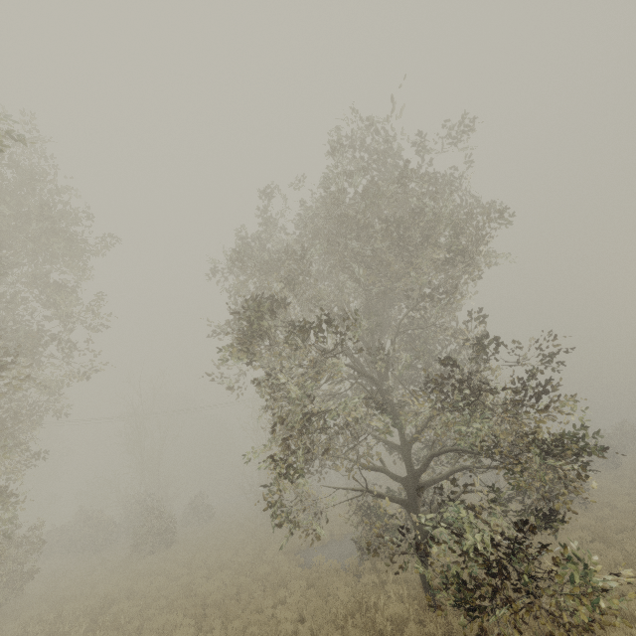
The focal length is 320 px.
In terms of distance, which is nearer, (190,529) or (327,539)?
(327,539)

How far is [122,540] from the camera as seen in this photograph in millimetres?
27344

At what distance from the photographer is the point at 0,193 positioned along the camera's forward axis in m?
10.9

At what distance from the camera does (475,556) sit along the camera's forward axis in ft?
23.8

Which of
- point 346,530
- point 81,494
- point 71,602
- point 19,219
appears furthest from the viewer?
point 81,494

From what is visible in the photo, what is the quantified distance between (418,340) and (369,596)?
29.8ft

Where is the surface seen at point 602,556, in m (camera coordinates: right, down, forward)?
(10.02, 8.41, 11.20)

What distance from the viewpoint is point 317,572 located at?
14125 mm

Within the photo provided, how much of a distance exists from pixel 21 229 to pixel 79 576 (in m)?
19.3

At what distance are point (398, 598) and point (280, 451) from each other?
7.46 meters

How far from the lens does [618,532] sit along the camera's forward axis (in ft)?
43.1

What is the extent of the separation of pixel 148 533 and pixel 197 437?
32.6 meters

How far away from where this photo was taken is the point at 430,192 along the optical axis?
11.1 meters

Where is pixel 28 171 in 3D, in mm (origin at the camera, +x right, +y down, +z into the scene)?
(-10746, -5438, 11797)

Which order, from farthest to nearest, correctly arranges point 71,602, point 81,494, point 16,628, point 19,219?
1. point 81,494
2. point 71,602
3. point 16,628
4. point 19,219

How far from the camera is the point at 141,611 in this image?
13.4 meters

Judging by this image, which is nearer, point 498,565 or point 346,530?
point 498,565

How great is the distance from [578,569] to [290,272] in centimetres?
938

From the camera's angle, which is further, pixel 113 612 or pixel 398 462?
pixel 398 462

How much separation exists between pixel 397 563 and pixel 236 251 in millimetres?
13647

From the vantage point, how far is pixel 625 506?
15.2 meters

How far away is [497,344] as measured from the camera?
8.04 metres
